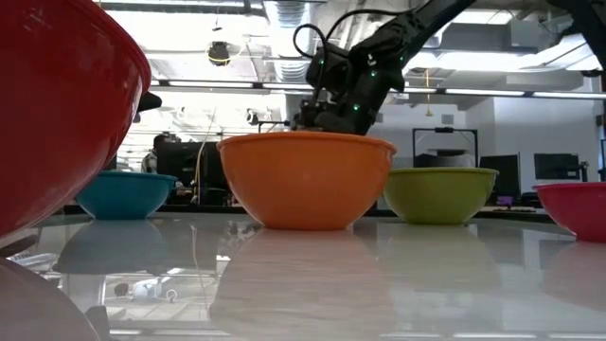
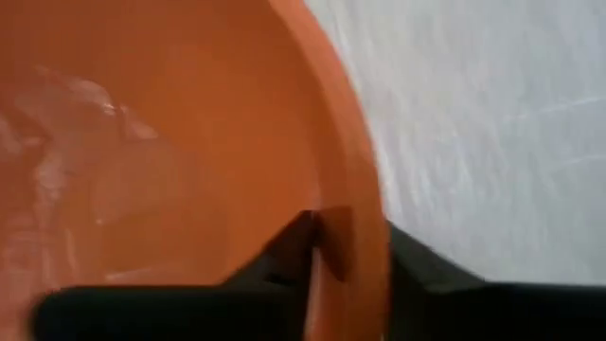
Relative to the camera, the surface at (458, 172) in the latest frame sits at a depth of 0.147 m.
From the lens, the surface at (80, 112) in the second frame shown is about 0.145 m away.
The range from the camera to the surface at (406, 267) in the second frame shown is 0.065 m.
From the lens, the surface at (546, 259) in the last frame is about 0.132 m away.
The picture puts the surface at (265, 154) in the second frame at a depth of 0.123 m.
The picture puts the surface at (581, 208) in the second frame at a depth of 0.137 m.
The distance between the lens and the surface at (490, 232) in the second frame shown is 0.137 m.
